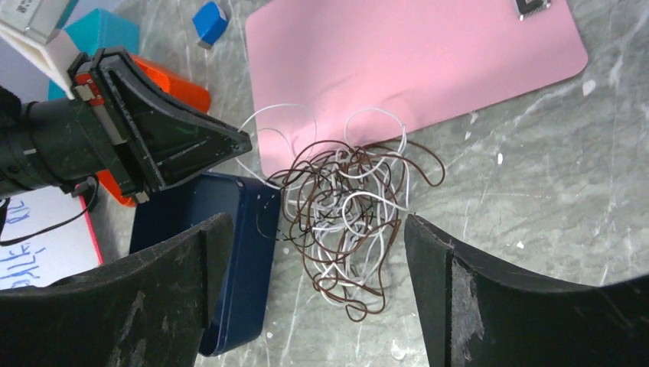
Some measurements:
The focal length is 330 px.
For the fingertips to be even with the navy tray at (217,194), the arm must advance 0.178 metres.
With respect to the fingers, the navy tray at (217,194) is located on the left.
